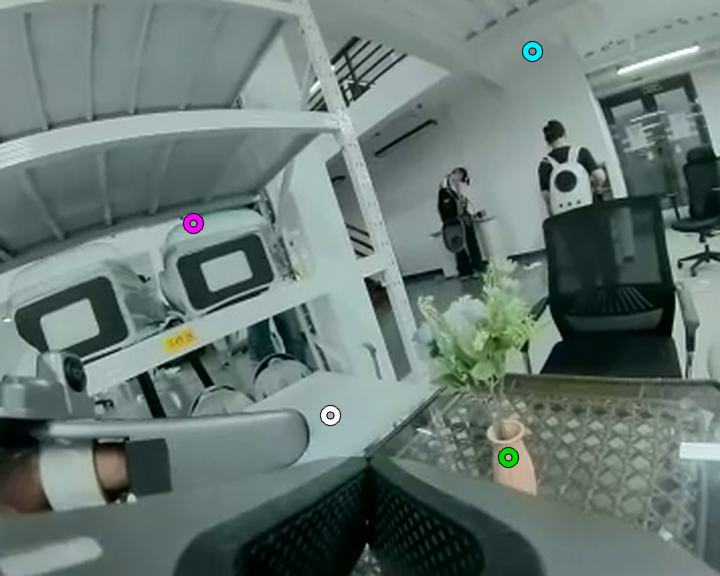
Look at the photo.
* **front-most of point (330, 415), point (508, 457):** point (508, 457)
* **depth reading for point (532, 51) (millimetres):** 2953
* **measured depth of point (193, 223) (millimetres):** 727
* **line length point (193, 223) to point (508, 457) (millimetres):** 825
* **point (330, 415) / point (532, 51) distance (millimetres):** 4506
